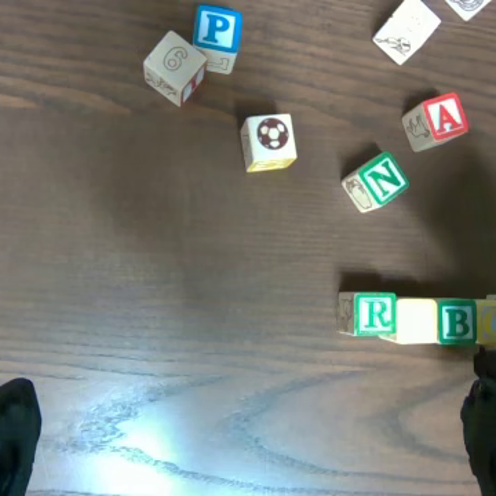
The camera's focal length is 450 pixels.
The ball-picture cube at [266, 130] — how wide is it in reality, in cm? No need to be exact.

approximately 3 cm

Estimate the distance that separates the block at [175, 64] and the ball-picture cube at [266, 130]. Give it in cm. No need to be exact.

approximately 7 cm

